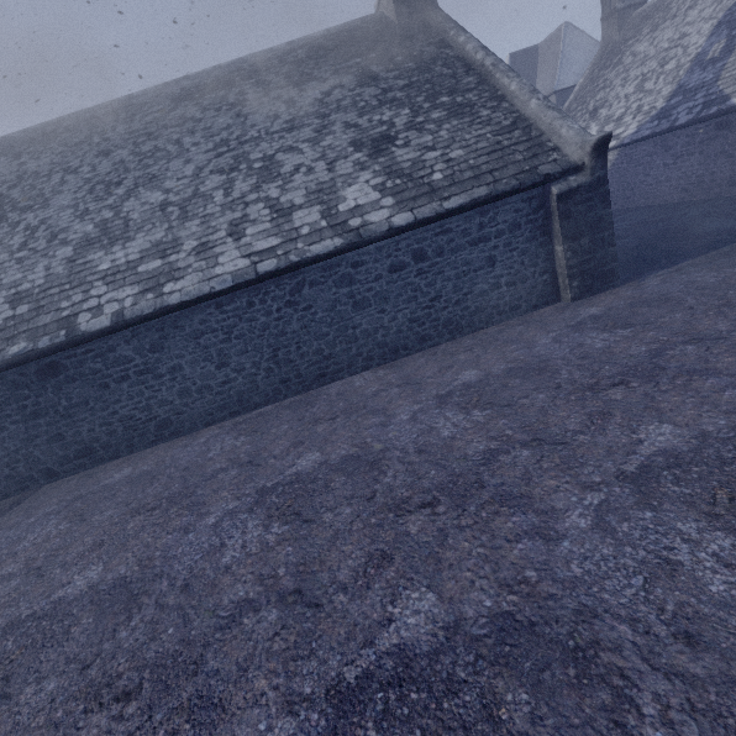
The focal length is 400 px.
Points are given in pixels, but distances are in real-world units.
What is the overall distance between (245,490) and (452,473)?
3.23 meters

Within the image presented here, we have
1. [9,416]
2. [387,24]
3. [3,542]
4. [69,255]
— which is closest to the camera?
[3,542]

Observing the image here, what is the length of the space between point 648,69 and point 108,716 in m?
27.4

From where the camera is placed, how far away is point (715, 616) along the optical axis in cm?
271

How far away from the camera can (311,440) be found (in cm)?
699

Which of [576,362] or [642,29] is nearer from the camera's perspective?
[576,362]

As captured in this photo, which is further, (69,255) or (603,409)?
(69,255)

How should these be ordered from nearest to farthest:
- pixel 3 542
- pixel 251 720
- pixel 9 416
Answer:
pixel 251 720
pixel 3 542
pixel 9 416

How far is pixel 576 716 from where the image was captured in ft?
8.05

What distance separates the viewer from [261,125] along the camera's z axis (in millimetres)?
10678

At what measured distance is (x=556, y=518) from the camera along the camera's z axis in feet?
12.6

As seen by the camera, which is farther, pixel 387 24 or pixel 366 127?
pixel 387 24

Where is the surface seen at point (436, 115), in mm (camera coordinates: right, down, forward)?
(1722, -6353, 9933)

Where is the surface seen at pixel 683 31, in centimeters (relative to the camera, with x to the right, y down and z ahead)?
(1382, -1475, 1740)

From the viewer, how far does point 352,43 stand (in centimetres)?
1202

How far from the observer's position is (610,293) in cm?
908

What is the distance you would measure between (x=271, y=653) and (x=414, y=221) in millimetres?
7690

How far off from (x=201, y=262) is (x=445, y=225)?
5415 mm

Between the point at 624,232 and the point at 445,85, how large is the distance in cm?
860

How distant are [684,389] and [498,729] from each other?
455 cm

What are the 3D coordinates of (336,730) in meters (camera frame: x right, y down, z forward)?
(-0.22, 2.54, 2.78)

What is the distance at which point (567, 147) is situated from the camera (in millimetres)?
8698

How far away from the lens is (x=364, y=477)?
17.9 ft
